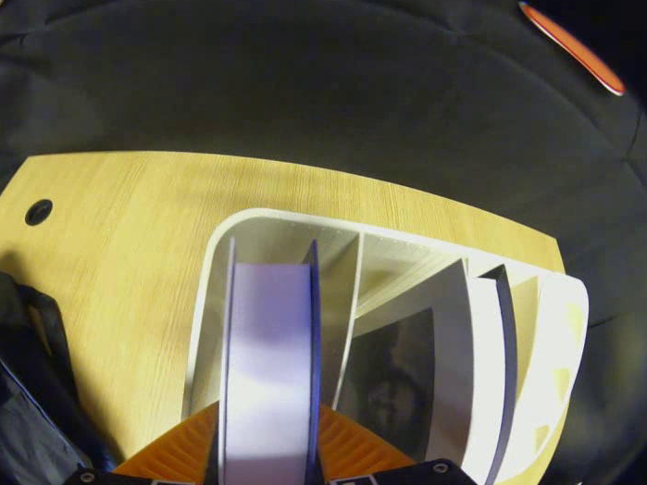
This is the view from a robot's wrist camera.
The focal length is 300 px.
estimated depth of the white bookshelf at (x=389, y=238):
17.3 centimetres
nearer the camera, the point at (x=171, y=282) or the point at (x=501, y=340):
the point at (x=501, y=340)
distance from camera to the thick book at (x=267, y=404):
9.5 centimetres
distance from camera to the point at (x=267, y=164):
41.7 centimetres
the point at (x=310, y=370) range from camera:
10.7 centimetres
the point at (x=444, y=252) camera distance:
18.4 centimetres
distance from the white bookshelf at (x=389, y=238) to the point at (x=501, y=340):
9.1 centimetres
